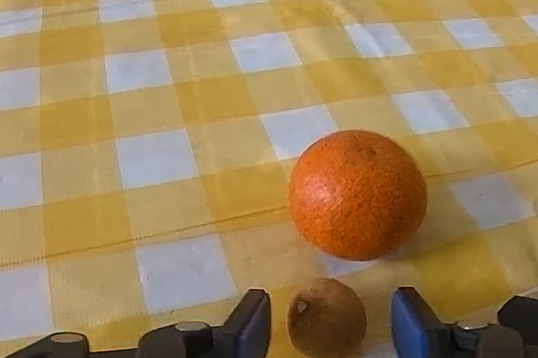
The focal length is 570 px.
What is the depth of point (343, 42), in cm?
29.3
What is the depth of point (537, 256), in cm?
21.5
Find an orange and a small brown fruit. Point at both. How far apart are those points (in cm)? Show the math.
Orange: pixel (357, 193), depth ≈ 18.0 cm
Small brown fruit: pixel (326, 317), depth ≈ 16.7 cm
Gap across the image ≈ 3.8 cm
Depth gap = 18.0 − 16.7 = 1.3 cm
Total distance = √(gap across the image² + depth gap²) = √(3.8² + 1.3²) = 4.0 cm
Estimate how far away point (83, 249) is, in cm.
18.8
